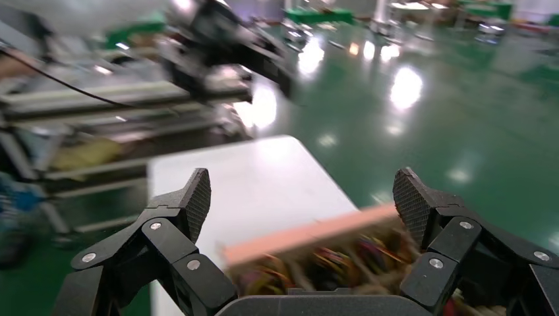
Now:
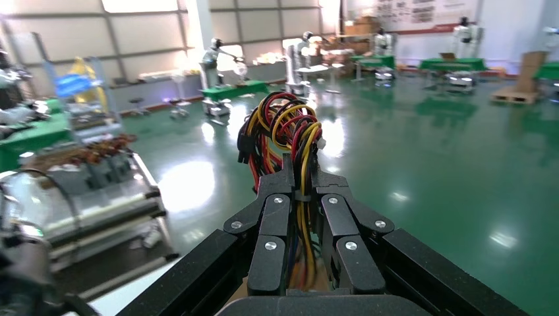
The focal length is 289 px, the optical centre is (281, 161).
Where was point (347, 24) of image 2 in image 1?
out of view
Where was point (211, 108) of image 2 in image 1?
[290, 33]
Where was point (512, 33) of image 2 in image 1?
out of view
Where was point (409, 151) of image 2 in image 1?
[500, 114]
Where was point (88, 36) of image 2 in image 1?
out of view
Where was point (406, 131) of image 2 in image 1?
[502, 94]
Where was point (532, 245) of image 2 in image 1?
out of view
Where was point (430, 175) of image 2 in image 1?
[520, 143]
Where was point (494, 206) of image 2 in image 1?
out of view
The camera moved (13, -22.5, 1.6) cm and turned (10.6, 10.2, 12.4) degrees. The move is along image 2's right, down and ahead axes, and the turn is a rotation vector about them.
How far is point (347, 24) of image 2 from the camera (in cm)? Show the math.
Same point in image 1: out of view, so can't triangulate
Estimated depth ~ 758.3 cm
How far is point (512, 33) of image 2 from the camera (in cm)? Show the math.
Same point in image 1: out of view, so can't triangulate
Estimated depth ~ 601.7 cm
